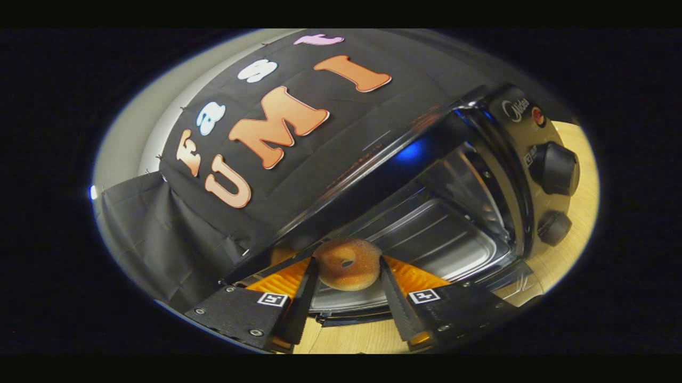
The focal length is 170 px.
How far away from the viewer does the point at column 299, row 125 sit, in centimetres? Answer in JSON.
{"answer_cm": 48.1}

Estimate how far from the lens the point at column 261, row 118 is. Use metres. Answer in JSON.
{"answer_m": 0.471}

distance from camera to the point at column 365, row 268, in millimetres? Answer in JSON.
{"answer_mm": 127}

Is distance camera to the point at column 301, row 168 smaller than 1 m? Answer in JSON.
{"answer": true}

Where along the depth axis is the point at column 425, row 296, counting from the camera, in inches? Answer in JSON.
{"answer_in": 2.6}

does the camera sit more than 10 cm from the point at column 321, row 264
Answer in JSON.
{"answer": true}

